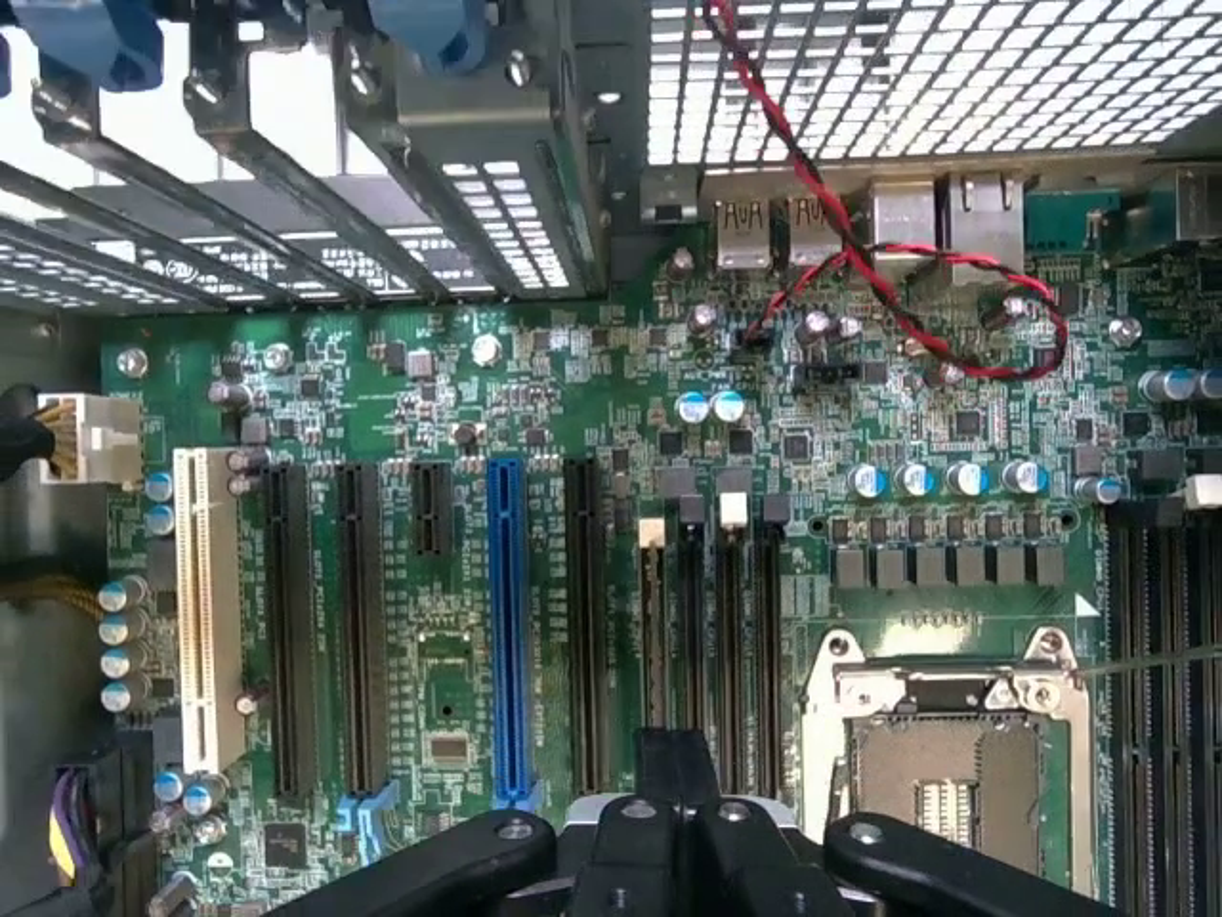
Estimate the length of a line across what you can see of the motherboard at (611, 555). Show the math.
Actual size ≈ 27.9 cm
Edge pixels: (111, 564), (1119, 546)
Apparent size = √((1119 - 111)² + (564 - 546)²) = 1008 px
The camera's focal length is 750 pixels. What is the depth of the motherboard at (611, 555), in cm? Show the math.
Distance from the camera = focal length × actual size / apparent size = 750 × 27.9 / 1008 = 20.8 cm
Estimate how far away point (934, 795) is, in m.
0.203
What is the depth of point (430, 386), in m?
0.208
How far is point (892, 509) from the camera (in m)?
0.203
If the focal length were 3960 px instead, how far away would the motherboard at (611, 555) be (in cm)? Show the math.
Distance from the camera = focal length × actual size / apparent size = 3960 × 27.9 / 1008 = 109.6 cm
